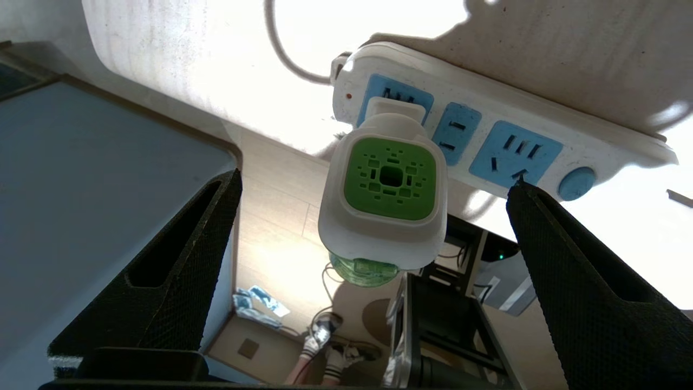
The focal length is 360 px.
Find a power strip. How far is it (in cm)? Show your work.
Position in the image: (506, 134)
Edge pixels: (477, 188), (514, 87)
Span in the image = √((514 − 477)² + (188 − 87)²) = 108 px
Actual span ≈ 5.5 cm
Depth = focal length × actual span ÷ span in the image = 360 × 5.5 ÷ 108 = 18.3 cm
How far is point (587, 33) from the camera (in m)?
0.173
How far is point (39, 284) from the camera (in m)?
0.844
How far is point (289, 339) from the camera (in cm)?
207.9
